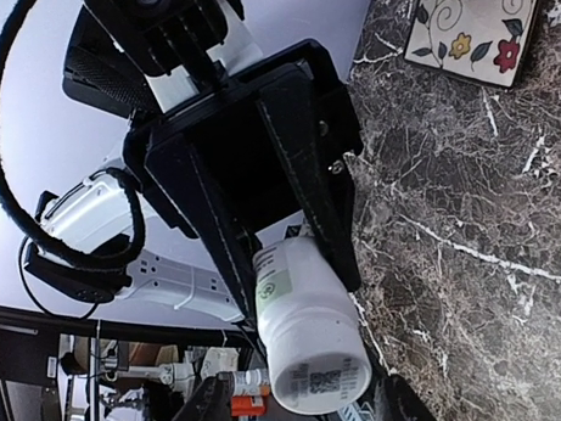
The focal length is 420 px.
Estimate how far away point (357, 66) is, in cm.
68.9
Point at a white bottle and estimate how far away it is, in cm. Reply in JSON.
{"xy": [308, 319], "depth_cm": 10.2}
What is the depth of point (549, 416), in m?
0.27
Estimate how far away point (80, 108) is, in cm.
63.3
